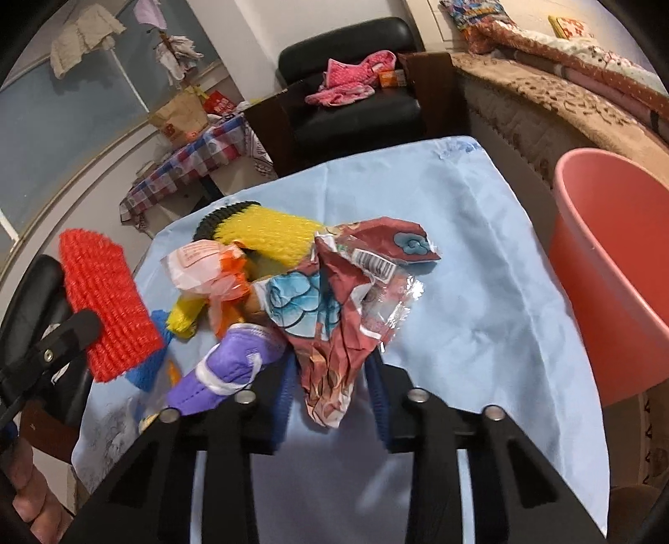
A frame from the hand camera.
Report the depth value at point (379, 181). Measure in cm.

around 24.1 centimeters

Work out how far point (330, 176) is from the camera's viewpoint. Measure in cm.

around 27.2 centimeters

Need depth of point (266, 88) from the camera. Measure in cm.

around 128.0 centimeters

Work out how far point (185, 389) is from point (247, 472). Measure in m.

around 0.115 meters

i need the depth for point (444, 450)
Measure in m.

around 0.052 meters

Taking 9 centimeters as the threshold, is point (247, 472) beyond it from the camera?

nope

